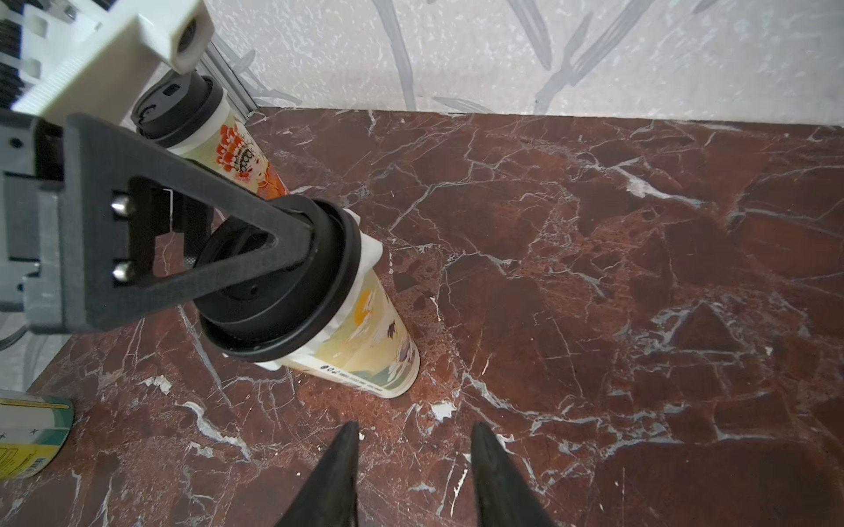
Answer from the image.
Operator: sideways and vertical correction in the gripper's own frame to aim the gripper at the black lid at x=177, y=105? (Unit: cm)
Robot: Go 21.5 cm left and 9.0 cm up.
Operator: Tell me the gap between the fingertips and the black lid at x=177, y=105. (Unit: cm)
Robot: 33.1 cm from the fingertips.
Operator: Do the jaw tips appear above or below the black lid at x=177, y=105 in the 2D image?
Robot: The jaw tips appear below the black lid at x=177, y=105 in the 2D image.
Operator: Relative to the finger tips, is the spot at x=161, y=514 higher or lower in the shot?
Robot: In the shot, the spot at x=161, y=514 appears lower than the finger tips.
